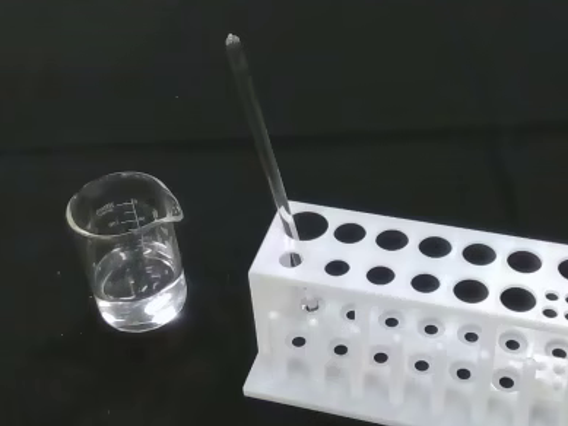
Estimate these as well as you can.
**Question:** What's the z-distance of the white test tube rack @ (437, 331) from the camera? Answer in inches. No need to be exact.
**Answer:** 22 inches.

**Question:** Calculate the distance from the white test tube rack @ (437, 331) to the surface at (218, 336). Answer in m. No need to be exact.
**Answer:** 0.17 metres.

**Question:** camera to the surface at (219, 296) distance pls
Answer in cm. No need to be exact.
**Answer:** 67 centimetres.

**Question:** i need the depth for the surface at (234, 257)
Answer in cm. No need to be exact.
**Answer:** 70 centimetres.

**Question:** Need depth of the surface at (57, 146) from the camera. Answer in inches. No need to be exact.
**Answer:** 32 inches.

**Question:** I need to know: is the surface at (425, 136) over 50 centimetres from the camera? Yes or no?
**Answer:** Yes.

